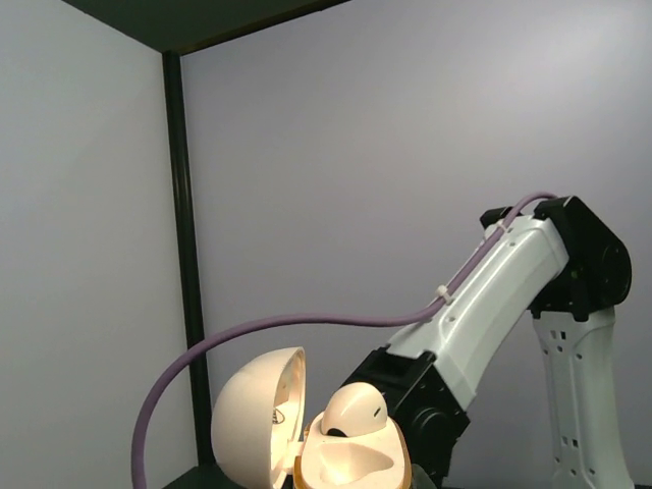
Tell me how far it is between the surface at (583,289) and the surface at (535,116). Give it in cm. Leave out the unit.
44.5
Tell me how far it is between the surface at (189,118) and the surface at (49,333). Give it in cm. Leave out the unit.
54.4
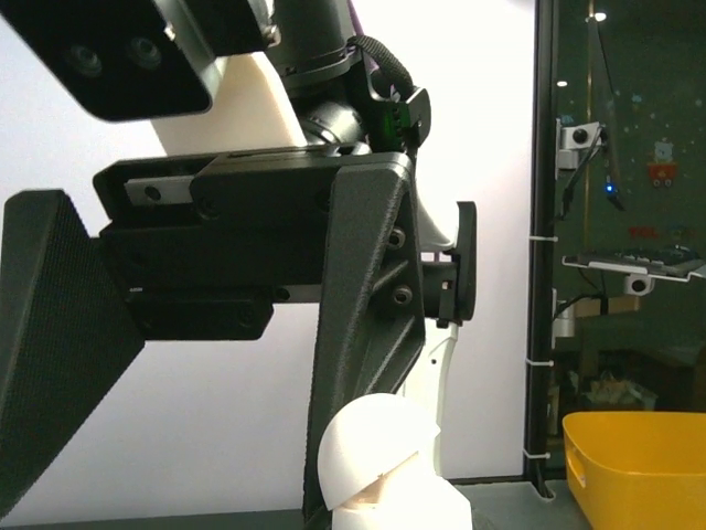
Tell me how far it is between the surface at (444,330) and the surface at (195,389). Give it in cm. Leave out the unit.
47.1
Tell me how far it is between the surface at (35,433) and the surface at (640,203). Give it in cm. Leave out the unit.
273.0
